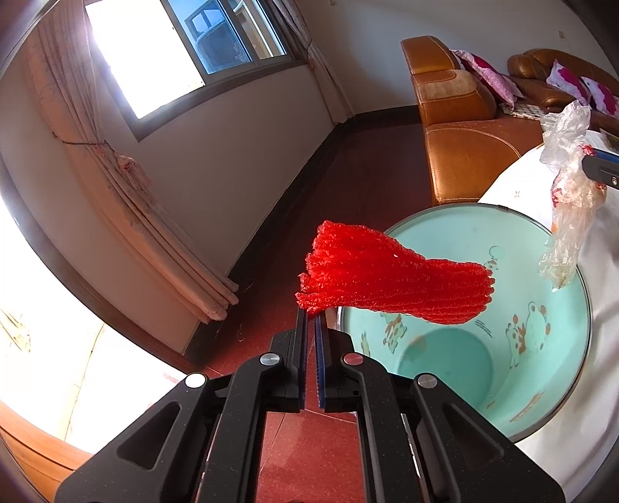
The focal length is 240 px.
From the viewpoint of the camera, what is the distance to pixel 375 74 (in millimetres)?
1878

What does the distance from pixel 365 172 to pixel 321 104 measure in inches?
39.26

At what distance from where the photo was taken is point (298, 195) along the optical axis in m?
1.64

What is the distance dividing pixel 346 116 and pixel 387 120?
45.6 cm

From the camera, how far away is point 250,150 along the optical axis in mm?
1247

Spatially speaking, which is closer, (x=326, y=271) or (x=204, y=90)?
(x=326, y=271)

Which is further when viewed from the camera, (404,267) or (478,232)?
(478,232)

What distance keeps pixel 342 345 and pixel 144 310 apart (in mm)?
910

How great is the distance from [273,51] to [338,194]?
4.924 feet

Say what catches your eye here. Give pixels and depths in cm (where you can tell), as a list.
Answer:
- red floor (294, 433): 60.1 cm
- mint-green basin (542, 348)
- red foam net sleeve (391, 283)

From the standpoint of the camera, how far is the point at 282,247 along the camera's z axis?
1.32 metres

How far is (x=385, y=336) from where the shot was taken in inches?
10.58

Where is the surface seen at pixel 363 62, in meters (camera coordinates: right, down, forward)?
(0.551, -1.962, 1.815)

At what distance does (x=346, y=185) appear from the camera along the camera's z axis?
5.134 ft

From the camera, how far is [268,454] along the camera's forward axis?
56.3 centimetres

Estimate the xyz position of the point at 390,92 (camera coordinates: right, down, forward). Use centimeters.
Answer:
(85.1, -170.2, 198.6)

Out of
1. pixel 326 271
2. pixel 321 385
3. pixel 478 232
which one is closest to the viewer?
pixel 321 385

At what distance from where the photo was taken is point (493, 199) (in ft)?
1.35
